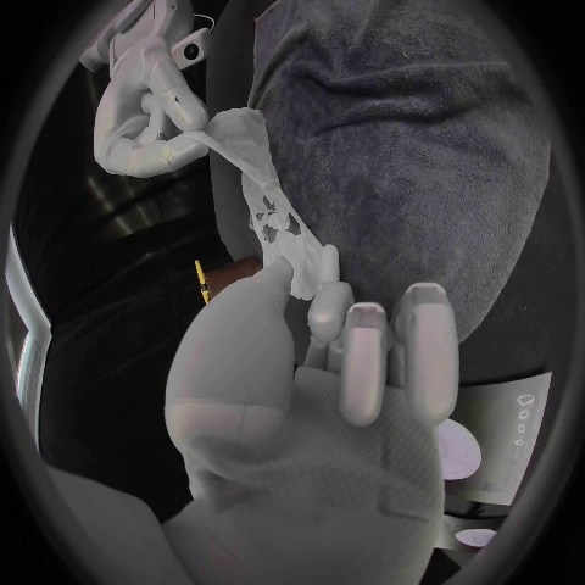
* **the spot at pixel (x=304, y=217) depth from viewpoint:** 173 millimetres
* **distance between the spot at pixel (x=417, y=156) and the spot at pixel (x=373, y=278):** 81 millimetres
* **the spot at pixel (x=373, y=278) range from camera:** 127 millimetres
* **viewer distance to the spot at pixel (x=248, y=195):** 257 millimetres
